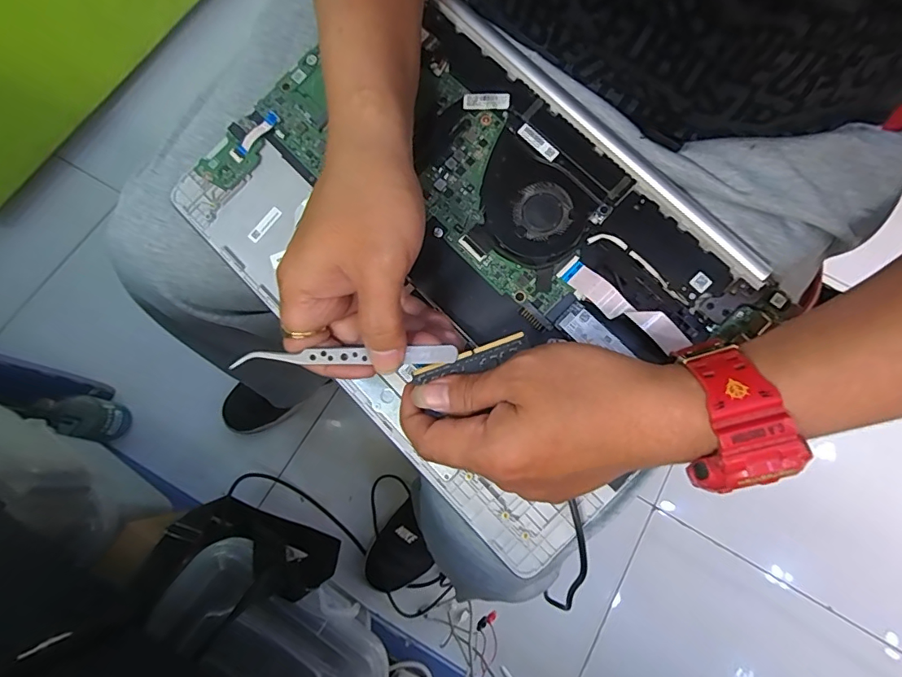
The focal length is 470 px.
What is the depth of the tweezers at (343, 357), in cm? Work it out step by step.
Edge pixels: (239, 358), (458, 354)
Physical size across the view ≈ 11.9 cm
Size in pixels = sqrt((458 - 239)^2 + (358 - 354)^2) = 219 px
Depth = focal length * physical size / size in pixels = 470 * 11.9 / 219 = 25.5 cm
